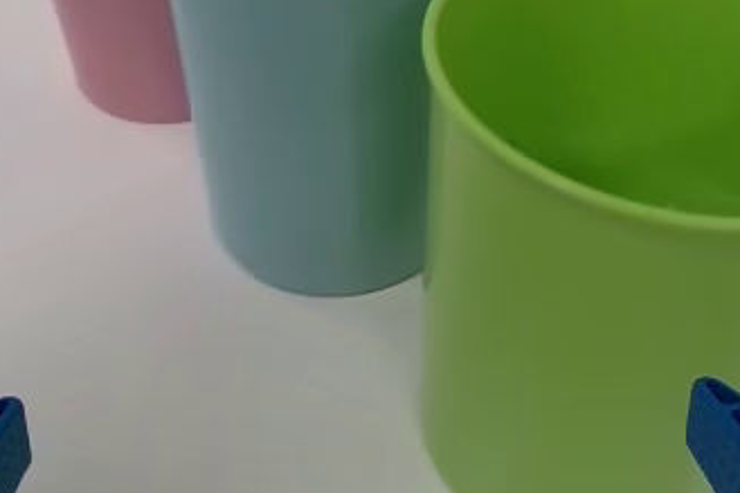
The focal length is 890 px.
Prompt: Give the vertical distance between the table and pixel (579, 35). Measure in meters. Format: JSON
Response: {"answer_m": 0.173}

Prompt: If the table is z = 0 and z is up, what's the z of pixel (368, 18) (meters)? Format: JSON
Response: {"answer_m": 0.184}

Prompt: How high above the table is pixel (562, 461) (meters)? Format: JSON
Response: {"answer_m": 0.080}

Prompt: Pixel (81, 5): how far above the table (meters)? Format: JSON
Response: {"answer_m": 0.088}

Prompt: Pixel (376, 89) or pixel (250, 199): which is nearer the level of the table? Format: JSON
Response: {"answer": "pixel (250, 199)"}

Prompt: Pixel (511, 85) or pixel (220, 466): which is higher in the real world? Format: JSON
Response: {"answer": "pixel (511, 85)"}

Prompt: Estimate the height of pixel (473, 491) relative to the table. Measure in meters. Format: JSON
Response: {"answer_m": 0.020}

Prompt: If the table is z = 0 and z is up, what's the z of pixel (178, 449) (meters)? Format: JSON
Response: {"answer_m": 0.000}

